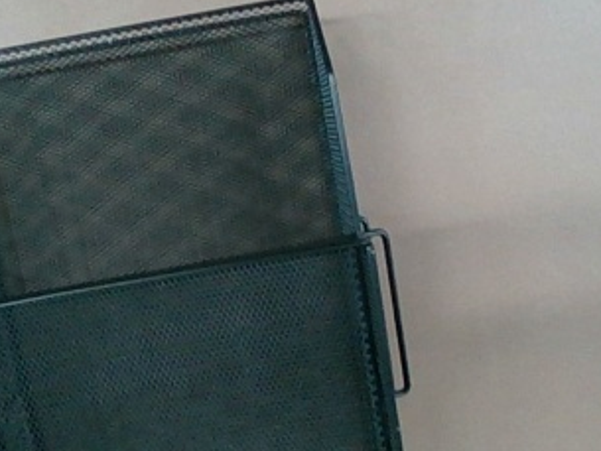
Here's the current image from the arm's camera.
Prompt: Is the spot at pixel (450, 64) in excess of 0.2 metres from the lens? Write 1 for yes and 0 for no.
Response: 1

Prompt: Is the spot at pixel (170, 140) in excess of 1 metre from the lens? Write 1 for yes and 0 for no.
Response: 0

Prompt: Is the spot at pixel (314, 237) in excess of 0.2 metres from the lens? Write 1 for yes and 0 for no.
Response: 1

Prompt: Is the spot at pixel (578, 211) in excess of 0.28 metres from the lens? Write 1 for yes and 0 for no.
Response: 1

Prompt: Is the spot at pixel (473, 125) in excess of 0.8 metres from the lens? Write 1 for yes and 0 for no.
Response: 0

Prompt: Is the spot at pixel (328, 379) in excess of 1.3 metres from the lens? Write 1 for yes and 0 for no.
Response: 0

